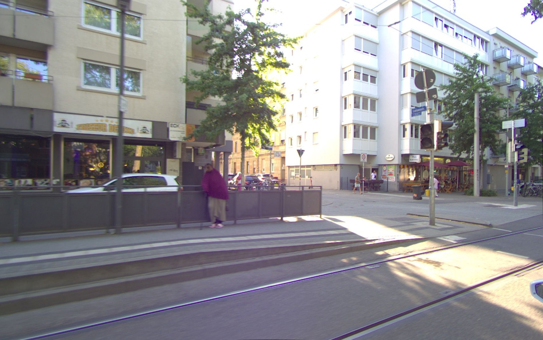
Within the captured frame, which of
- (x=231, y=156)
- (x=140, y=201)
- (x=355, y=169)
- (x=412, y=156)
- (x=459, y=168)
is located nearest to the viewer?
(x=140, y=201)

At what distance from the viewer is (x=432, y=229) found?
771 cm

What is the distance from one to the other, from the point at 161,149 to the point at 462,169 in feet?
119

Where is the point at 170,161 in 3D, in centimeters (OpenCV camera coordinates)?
(-545, -55, 1478)

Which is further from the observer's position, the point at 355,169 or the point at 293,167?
the point at 293,167

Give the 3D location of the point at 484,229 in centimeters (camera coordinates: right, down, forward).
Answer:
(601, 157, 792)

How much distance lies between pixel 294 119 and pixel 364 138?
9.23m

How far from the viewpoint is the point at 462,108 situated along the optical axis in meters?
23.2

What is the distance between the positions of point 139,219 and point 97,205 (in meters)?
0.84

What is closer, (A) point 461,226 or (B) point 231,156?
(A) point 461,226

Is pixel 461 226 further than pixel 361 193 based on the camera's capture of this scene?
No

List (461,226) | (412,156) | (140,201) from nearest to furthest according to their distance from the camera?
(140,201) → (461,226) → (412,156)

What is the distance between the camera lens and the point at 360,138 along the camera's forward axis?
1059 inches

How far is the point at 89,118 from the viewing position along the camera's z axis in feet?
37.4

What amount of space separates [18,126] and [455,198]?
2258 centimetres

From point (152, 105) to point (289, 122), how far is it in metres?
21.7

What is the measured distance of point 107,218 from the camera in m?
5.72

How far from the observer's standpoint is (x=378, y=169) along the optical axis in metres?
27.8

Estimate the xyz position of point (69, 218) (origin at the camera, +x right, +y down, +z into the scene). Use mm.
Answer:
(-3984, 862, 5424)

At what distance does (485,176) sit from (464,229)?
105 feet

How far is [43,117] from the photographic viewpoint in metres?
10.7

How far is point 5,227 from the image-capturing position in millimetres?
4942

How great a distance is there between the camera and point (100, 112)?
13161mm
